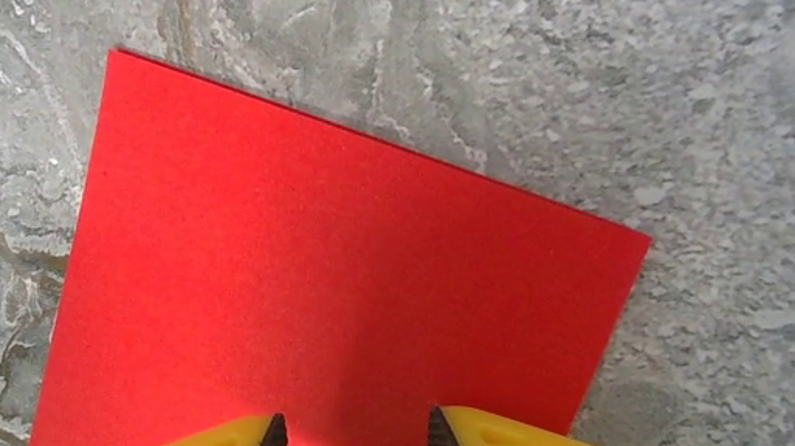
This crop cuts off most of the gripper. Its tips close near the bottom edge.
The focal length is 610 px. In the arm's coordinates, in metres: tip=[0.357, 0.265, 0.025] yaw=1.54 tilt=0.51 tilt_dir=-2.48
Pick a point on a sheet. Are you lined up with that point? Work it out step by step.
Sheet: at (318, 256)
Spot straight below the gripper: (372, 420)
Error right in the picture: about -0.009 m
Error up in the picture: about 0.028 m
Picture right, in the arm's axes = (cos(yaw), sin(yaw)) = (cos(1.54), sin(1.54)) = (0.031, 1.000)
Picture up, in the arm's axes = (-sin(yaw), cos(yaw)) = (-1.000, 0.031)
Move = error right * picture right + error up * picture up = -0.009 * (0.031, 1.000) + 0.028 * (-1.000, 0.031) = (-0.028, -0.008) m
New position = tip + move = (0.357, 0.265) + (-0.028, -0.008) = (0.329, 0.257) m
Length of the move = sqrt((-0.028)^2 + (-0.008)^2) = 0.029 m
Lined up (within 0.02 m)? 0.029 >= 0.02, so no
